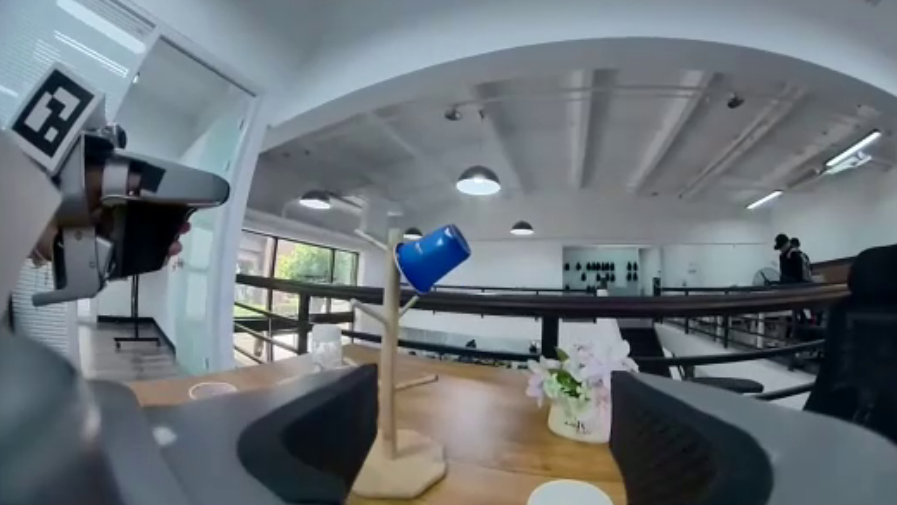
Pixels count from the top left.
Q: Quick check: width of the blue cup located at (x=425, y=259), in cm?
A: Side to side, the width of the blue cup located at (x=425, y=259) is about 5.3 cm.
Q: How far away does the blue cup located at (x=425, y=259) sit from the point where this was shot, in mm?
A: The depth of the blue cup located at (x=425, y=259) is 294 mm.
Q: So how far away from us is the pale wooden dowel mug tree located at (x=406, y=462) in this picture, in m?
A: The depth of the pale wooden dowel mug tree located at (x=406, y=462) is 0.286 m.
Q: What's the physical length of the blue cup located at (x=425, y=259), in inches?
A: Taking its longest dimension, the blue cup located at (x=425, y=259) measures about 3.2 in.
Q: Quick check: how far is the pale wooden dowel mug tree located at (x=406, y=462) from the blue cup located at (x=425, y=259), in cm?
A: The vector from the pale wooden dowel mug tree located at (x=406, y=462) to the blue cup located at (x=425, y=259) has a length of 28.8 cm.
